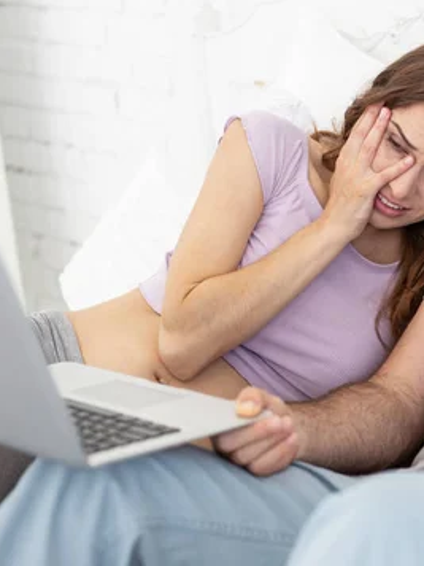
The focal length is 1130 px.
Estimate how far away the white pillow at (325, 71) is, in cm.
190.8
